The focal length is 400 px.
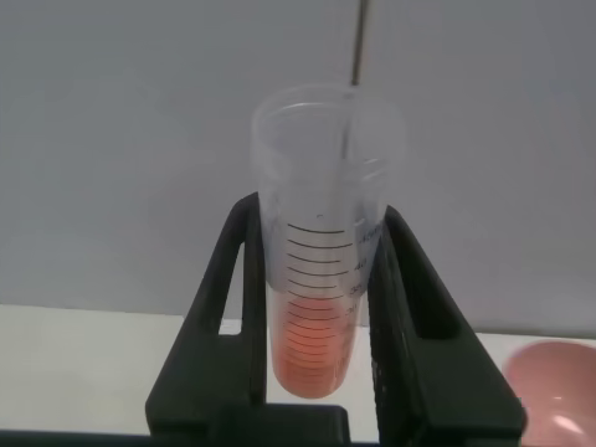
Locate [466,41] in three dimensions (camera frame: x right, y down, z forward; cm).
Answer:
(11.7, -12.7, 28.7)

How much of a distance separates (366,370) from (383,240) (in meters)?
0.36

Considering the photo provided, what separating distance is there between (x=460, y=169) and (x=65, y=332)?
448mm

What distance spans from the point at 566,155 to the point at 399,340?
0.34 metres

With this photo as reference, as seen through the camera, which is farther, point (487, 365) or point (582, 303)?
point (582, 303)

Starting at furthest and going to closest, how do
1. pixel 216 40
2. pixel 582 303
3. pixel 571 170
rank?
pixel 582 303 > pixel 571 170 > pixel 216 40

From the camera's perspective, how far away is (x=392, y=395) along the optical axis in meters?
0.08

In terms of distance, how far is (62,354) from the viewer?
0.42 meters

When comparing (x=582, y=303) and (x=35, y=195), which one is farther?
(x=582, y=303)

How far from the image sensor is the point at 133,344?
1.433 feet

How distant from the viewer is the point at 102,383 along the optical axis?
1.313 feet

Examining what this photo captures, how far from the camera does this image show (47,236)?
15.89 inches

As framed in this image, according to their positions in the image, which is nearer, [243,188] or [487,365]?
[487,365]

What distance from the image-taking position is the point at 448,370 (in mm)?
72

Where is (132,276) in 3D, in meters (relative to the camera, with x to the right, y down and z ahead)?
(-0.183, 0.058, 0.435)

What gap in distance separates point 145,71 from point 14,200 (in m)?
0.20

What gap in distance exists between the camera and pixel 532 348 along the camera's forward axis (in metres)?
0.37

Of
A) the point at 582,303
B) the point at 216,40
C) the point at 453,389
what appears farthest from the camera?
the point at 582,303

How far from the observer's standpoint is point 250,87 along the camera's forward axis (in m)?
0.31

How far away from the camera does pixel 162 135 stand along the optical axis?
1.098 ft

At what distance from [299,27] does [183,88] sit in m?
0.10

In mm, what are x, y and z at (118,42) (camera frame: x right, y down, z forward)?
(-132, -133, 290)

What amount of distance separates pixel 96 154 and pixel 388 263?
32.4cm
